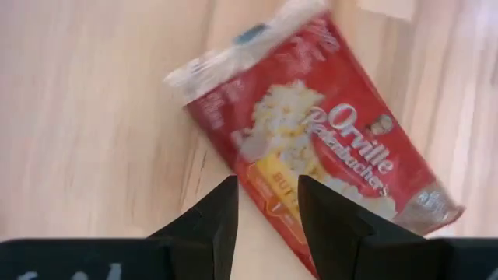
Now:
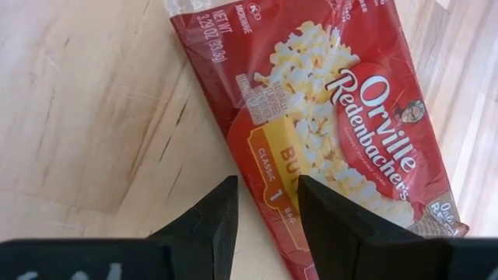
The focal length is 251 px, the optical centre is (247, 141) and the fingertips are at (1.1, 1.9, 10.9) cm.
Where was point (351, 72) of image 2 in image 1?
[318, 108]
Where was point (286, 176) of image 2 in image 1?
[281, 192]
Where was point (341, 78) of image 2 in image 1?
[311, 114]
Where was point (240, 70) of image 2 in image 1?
[233, 129]
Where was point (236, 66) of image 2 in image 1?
[230, 127]
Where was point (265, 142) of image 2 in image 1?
[260, 172]
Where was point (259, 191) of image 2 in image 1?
[263, 205]
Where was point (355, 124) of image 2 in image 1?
[331, 144]
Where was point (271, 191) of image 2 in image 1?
[271, 204]
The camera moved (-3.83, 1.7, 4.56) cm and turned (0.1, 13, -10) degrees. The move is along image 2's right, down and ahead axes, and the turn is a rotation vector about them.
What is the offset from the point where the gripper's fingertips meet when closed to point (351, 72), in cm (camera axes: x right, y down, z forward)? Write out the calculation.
Match in image 1: (318, 108)
Lens distortion: small
Corrected for the turn = (318, 108) rotated by (-0.1, -13, 10) degrees = (264, 117)
Parallax in x = 264 − 351 = -87 px
Pixels from centre = 264 − 247 = 17 px
Depth = (focal length × move right − pixels from centre × move ahead) ÷ parallax = (251 × (-3.83) − 17 × 4.56) ÷ (-87) = (-961.33 − 77.52) ÷ (-87) = -1038.85 ÷ (-87) = 11.9 cm
Right of the camera = (x − centre x) × depth ÷ focal length = (351 − 247) × 11.9 ÷ 251 = 4.9 cm
Down from the camera = (y − centre y) × depth ÷ focal length = (72 − 141) × 11.9 ÷ 251 = -3.3 cm
Offset = (right, down, depth) − fingertips = (4.9, -3.3, 11.9) − (1.1, 1.9, 10.9) = (3.8, -5.2, 1.0) cm
Between the fingers? no
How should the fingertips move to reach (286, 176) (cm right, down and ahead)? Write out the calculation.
Match in image 1: (281, 192)
Lens distortion: small
Corrected for the turn = (281, 192) rotated by (-0.1, -13, 10) degrees = (215, 193)
Parallax in x = 215 − 286 = -71 px
Pixels from centre = 215 − 247 = -32 px
Depth = (focal length × move right − pixels from centre × move ahead) ÷ parallax = (251 × (-3.83) − (-32) × 4.56) ÷ (-71) = (-961.33 − (-145.92)) ÷ (-71) = -815.41 ÷ (-71) = 11.5 cm
Right of the camera = (x − centre x) × depth ÷ focal length = (286 − 247) × 11.5 ÷ 251 = 1.8 cm
Down from the camera = (y − centre y) × depth ÷ focal length = (176 − 141) × 11.5 ÷ 251 = 1.6 cm
Offset = (right, down, depth) − fingertips = (1.8, 1.6, 11.5) − (1.1, 1.9, 10.9) = (0.7, -0.3, 0.6) cm
Between the fingers? maybe
